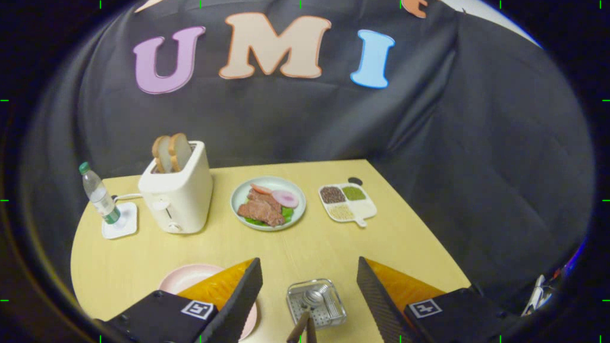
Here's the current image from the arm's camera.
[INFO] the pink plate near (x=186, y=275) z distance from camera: 27.7 cm
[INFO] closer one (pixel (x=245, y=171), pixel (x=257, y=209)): Pixel (x=257, y=209)
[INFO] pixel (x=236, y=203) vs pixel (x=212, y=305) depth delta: 43.5 cm
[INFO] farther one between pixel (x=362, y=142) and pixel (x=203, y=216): Pixel (x=362, y=142)
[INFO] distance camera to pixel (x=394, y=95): 71.0 cm
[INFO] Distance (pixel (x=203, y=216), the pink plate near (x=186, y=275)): 17.2 cm
